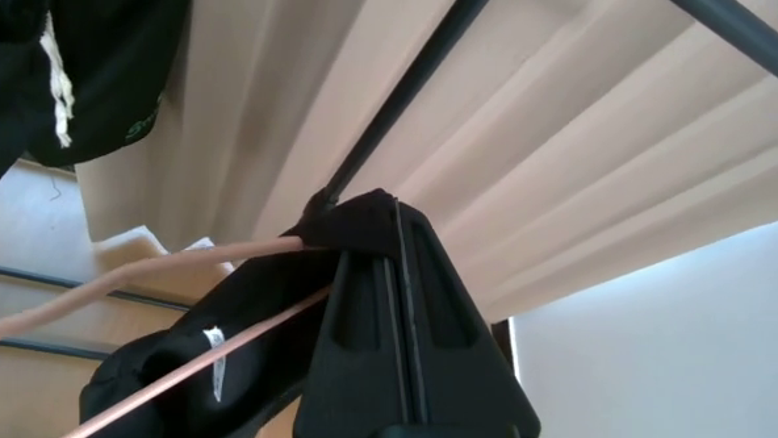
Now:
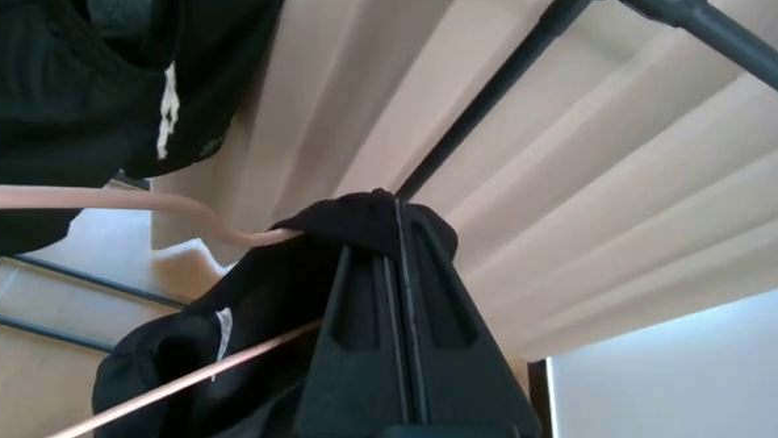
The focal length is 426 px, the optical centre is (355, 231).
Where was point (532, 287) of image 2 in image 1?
[492, 251]
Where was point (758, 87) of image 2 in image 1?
[709, 36]
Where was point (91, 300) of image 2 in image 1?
[29, 299]
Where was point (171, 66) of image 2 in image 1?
[47, 37]
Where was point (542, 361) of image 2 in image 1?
[504, 321]
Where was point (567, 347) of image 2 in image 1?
[528, 306]
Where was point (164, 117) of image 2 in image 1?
[58, 100]
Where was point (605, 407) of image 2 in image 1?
[566, 361]
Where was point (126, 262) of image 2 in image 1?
[66, 255]
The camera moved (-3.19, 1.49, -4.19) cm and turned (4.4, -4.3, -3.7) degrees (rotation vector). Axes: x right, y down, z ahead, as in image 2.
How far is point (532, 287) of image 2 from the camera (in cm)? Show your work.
In image 1: (492, 251)
Lens distortion: small
With the camera's turn undone = (492, 251) rotated by (-4.4, 4.3, 3.7) degrees = (527, 295)
Disparity in y = 295 − 287 = 8 px, too small to triangulate
Depth ≈ 113.9 cm
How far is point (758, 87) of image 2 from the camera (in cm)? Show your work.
In image 1: (709, 36)
Lens distortion: small
With the camera's turn undone = (709, 36) rotated by (-4.4, 4.3, 3.7) degrees = (766, 87)
Disparity in x = 766 − 758 = 8 px, too small to triangulate
Depth ≈ 57.9 cm
